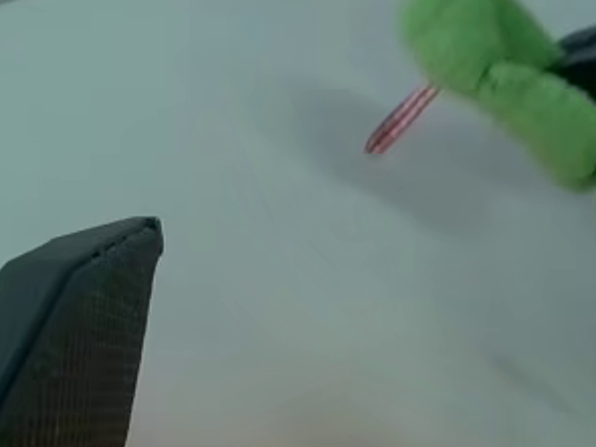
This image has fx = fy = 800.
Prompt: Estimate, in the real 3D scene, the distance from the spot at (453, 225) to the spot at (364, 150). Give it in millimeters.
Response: 43

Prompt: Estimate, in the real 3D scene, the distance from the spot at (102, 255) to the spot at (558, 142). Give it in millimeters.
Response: 151

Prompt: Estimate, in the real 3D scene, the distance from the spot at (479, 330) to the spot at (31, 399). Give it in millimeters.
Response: 194

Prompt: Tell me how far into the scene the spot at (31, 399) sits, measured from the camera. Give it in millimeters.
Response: 68

